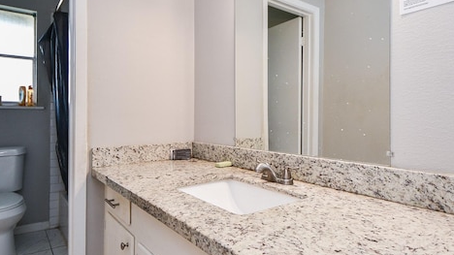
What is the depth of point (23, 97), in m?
2.51
